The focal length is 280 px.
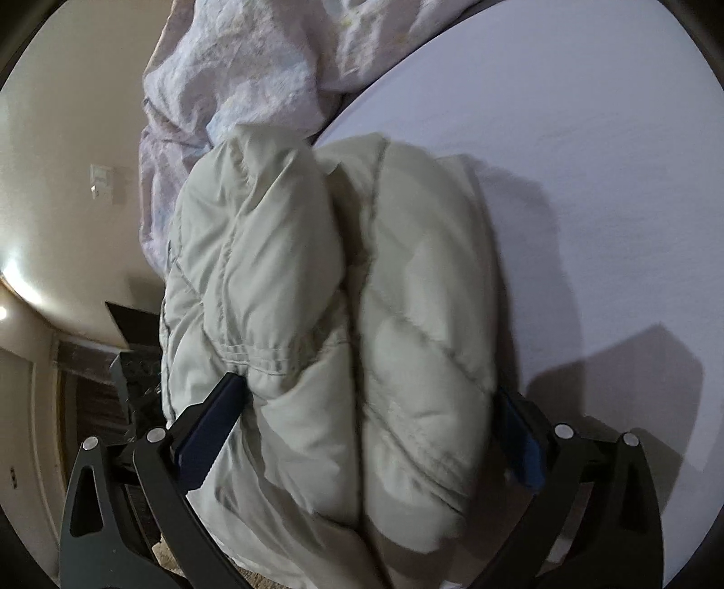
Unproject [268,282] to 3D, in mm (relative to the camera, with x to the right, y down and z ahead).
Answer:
(-30, -4, 87)

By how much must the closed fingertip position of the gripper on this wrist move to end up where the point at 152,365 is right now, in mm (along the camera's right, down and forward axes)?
(-282, 61, 159)

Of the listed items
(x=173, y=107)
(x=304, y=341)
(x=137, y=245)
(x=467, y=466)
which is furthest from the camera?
(x=137, y=245)

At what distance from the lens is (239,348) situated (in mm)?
96

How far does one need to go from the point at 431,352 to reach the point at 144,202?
2.362 feet

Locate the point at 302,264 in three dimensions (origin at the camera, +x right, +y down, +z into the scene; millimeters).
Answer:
(-19, -9, 88)

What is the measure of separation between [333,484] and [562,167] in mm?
160

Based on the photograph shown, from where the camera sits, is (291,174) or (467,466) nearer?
(467,466)

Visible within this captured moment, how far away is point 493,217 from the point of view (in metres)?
0.123

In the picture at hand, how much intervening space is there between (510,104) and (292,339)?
0.560 feet

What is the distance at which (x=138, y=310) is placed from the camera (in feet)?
3.075

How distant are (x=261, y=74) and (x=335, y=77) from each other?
0.095 m

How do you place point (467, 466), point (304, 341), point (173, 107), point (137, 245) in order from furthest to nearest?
1. point (137, 245)
2. point (173, 107)
3. point (304, 341)
4. point (467, 466)

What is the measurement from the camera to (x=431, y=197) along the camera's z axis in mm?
98

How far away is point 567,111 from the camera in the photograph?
9.0 cm

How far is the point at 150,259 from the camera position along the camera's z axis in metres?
0.703

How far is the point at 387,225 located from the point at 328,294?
0.033 meters

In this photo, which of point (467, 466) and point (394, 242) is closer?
point (467, 466)

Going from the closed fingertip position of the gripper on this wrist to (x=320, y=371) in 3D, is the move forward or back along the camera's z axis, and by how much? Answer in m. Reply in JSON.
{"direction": "back", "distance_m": 0.043}

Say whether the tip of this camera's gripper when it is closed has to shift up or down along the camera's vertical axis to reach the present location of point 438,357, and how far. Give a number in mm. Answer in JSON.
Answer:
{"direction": "up", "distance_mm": 18}

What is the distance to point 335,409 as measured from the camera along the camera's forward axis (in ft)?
0.275

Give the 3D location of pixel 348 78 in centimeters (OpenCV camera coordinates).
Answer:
(-1.5, -25.0, 25.3)

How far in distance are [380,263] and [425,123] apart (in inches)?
5.77

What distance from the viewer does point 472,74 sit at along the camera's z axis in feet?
0.475

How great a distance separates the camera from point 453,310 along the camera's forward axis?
0.268ft

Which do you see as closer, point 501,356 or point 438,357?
point 438,357

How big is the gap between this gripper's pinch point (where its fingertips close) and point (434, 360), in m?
0.058
